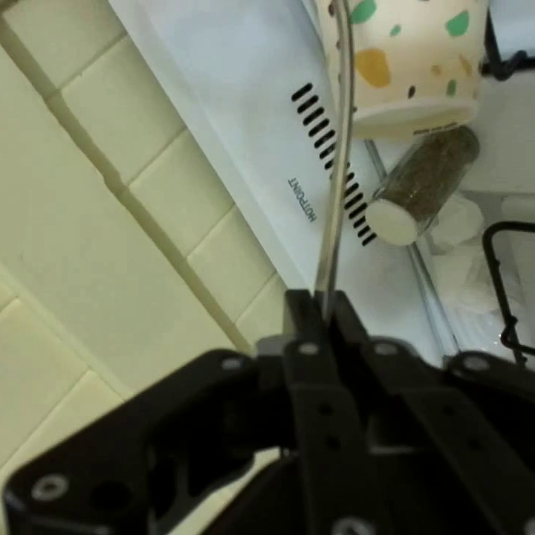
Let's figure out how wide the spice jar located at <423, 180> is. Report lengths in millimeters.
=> 40
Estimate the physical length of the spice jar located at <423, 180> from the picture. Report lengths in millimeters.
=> 96
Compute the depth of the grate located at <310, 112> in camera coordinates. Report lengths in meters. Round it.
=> 0.41
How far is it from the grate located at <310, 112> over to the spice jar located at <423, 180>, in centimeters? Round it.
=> 10
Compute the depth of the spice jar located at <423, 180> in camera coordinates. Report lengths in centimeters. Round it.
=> 36
